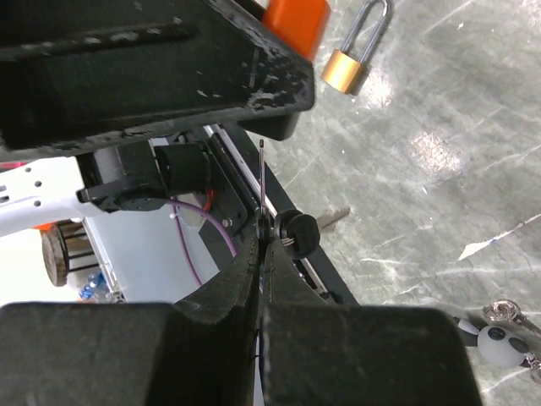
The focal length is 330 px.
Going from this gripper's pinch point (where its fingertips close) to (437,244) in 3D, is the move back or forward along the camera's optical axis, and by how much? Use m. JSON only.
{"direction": "forward", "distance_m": 0.102}

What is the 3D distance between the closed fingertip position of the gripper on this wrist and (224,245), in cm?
29.4

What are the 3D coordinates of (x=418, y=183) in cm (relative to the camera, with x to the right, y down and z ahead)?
(10.9, -1.3, 25.4)

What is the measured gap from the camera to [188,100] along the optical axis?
0.297 feet

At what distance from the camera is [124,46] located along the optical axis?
82 millimetres

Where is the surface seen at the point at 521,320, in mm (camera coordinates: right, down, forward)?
(163, 79, 219)

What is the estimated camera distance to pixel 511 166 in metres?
0.211

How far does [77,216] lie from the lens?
329mm

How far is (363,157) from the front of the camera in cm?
28.2

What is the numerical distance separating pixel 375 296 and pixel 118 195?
10.19 inches

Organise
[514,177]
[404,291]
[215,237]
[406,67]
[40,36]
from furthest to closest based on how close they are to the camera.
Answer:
1. [215,237]
2. [404,291]
3. [406,67]
4. [514,177]
5. [40,36]

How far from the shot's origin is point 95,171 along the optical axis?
0.317 metres

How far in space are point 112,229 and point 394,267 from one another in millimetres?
631

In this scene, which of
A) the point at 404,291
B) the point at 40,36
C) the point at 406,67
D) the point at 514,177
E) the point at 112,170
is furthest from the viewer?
the point at 112,170

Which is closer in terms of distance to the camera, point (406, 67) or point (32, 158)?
point (32, 158)

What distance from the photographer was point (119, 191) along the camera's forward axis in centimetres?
31.5

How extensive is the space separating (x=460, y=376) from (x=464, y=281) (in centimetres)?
24.8

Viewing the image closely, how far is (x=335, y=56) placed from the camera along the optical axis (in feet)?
0.897

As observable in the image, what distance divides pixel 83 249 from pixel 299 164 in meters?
2.056

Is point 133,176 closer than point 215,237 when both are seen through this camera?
Yes

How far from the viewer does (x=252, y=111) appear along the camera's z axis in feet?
0.304

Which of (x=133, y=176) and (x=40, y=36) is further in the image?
(x=133, y=176)

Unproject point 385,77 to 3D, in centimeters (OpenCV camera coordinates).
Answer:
(8.5, -9.7, 25.9)

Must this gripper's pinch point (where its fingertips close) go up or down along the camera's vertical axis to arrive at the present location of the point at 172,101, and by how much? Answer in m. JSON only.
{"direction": "up", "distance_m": 0.046}

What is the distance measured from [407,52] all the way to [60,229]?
215.5 centimetres

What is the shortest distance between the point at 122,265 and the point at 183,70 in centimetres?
71.4

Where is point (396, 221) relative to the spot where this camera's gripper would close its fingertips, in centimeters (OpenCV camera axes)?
(10.3, -0.2, 12.2)
